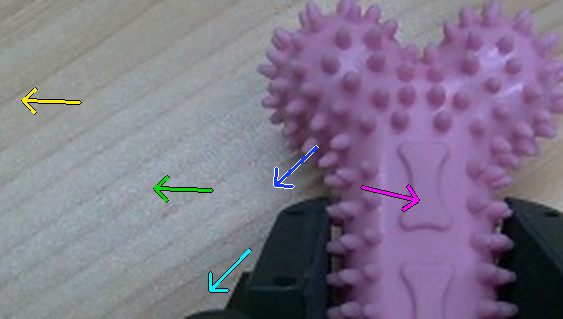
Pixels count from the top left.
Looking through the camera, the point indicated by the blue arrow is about 12.3 cm away.
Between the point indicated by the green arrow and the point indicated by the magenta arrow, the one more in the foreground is the point indicated by the magenta arrow.
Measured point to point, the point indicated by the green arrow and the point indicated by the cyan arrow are 2.6 cm apart.
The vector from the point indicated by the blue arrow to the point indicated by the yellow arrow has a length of 6.1 cm.
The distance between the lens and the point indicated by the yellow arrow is 13.5 cm.
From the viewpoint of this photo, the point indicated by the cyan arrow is 11.7 cm away.
